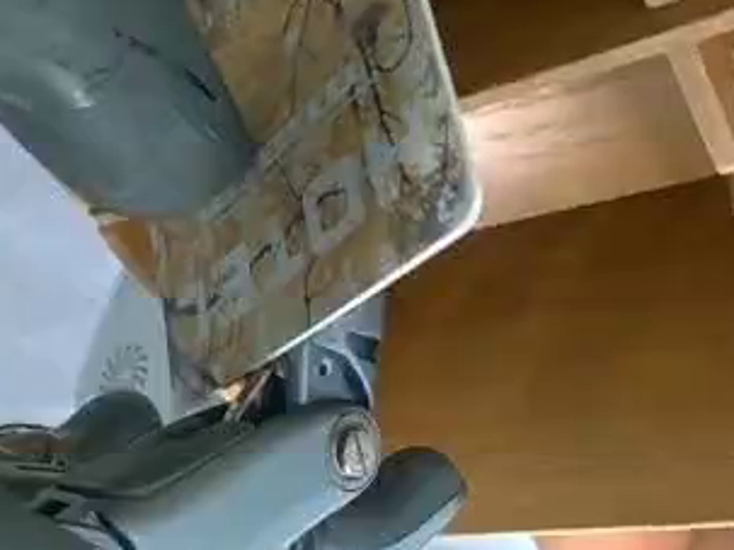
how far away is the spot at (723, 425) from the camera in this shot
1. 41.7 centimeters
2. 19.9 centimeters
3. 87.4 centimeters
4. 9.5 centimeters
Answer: 2
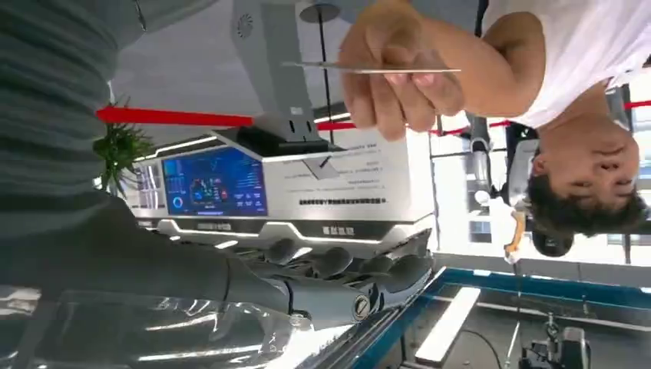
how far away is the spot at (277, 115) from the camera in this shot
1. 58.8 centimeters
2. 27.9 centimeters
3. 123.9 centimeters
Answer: 3
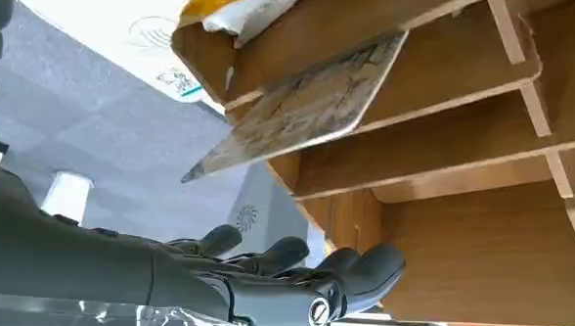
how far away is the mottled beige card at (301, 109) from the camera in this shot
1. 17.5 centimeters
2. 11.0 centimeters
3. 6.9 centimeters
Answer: 2
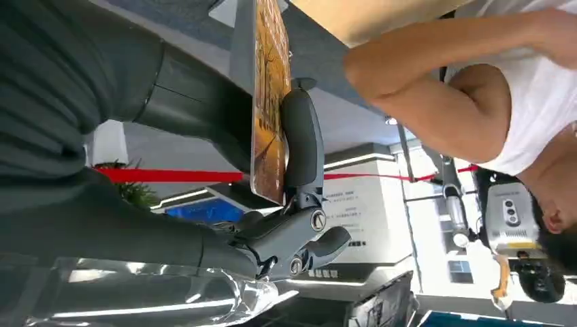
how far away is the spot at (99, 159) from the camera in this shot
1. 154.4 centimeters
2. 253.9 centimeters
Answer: 2
